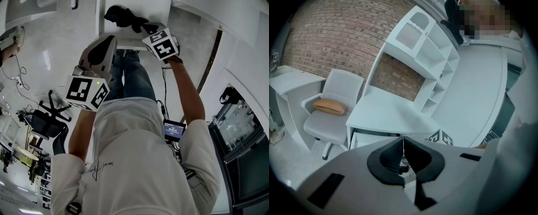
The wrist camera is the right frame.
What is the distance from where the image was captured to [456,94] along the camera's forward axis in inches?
36.48

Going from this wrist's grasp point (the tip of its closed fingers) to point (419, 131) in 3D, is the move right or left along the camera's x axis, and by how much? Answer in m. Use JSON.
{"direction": "right", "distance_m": 0.118}

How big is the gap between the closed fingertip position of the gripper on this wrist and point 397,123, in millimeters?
306

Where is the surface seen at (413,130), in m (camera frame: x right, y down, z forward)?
(0.083, 0.162, 0.414)

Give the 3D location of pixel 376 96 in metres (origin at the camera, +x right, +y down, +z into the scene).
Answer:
(-0.274, -0.119, 0.674)

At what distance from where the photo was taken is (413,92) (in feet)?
3.287

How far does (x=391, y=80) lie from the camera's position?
2.602 ft

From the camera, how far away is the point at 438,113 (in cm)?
115.4

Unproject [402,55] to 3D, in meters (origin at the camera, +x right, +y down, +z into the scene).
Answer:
(0.008, -0.494, 0.518)

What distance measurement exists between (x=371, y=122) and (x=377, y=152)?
0.921 ft

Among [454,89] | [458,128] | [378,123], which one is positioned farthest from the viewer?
[454,89]

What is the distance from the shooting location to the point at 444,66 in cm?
73.3

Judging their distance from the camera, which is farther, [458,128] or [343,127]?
[458,128]

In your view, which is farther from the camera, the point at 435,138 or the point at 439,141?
the point at 435,138

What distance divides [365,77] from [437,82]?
0.888m

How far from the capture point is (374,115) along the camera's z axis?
376mm

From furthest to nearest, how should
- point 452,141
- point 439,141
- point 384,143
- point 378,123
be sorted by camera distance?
point 378,123, point 452,141, point 439,141, point 384,143

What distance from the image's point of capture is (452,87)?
1.006m

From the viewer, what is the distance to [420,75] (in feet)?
2.959

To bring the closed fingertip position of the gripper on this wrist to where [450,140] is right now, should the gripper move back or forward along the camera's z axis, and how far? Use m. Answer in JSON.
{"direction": "forward", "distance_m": 0.052}

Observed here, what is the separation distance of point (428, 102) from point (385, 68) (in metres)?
0.831

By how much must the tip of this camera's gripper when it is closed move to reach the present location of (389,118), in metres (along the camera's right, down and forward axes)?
(-0.087, 0.025, 0.311)

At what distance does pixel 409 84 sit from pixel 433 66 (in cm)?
42.9

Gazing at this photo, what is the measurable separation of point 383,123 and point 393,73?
0.678 meters

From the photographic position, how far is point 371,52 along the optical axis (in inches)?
21.86

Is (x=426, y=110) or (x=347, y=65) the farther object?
(x=426, y=110)

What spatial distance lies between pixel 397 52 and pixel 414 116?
650 millimetres
